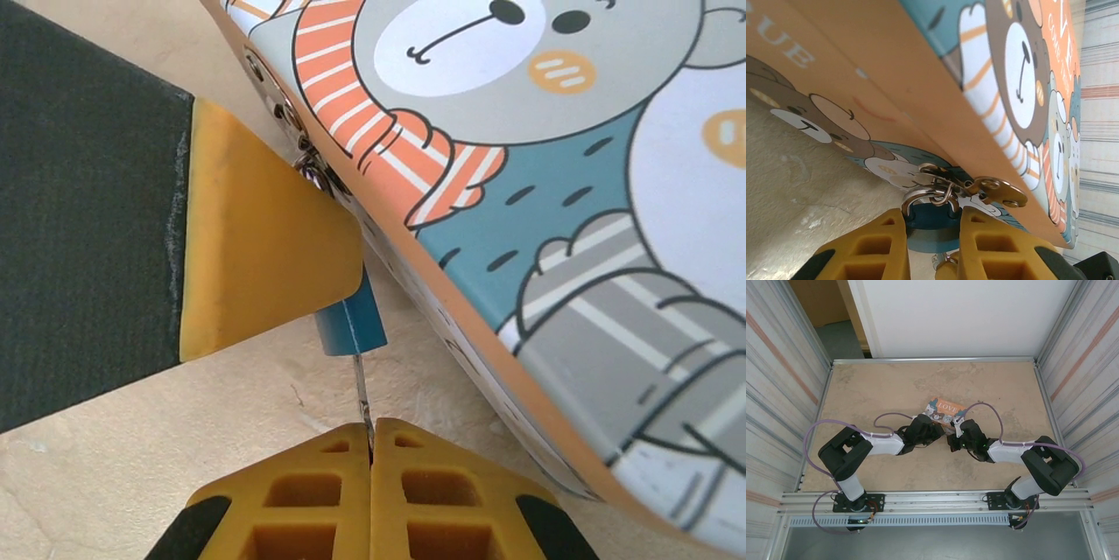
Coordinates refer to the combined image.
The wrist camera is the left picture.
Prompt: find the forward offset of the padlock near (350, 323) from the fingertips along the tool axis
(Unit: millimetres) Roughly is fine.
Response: 7 millimetres

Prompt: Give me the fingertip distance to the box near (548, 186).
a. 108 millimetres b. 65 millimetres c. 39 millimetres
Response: b

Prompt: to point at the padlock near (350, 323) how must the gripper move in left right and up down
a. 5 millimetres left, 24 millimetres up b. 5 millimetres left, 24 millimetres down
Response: a

